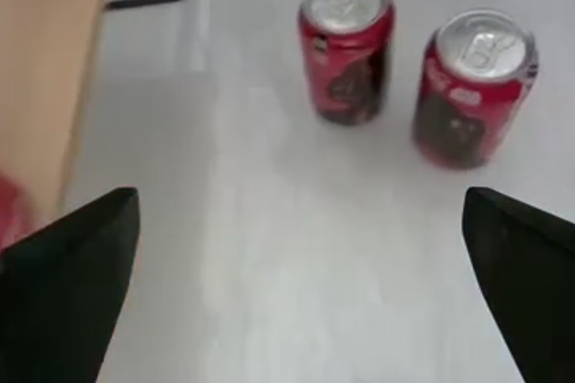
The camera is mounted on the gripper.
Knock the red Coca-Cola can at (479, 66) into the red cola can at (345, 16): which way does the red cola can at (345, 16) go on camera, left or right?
left
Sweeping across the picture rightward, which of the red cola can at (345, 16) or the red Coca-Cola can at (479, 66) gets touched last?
the red Coca-Cola can
